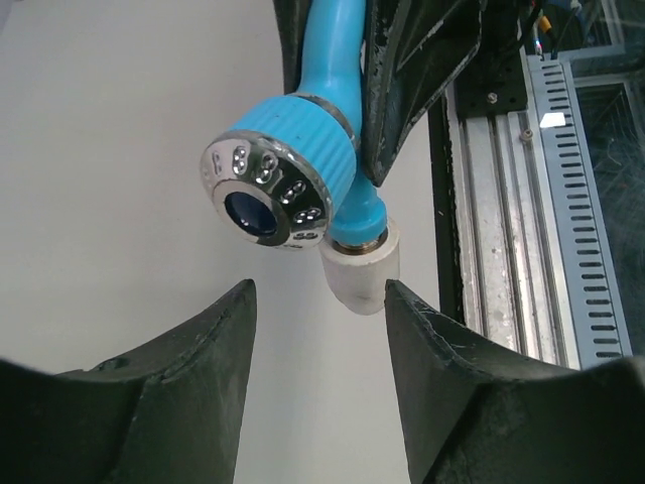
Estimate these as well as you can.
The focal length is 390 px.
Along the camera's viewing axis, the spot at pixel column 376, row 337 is 36.8 centimeters out.
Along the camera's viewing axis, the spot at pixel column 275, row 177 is 9.2 centimeters out.
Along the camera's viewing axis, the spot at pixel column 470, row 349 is 8.3 centimeters out.
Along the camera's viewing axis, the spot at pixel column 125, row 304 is 43.7 centimeters out.
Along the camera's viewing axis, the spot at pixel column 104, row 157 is 51.8 centimeters out.
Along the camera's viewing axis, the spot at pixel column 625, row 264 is 34.0 centimeters out.
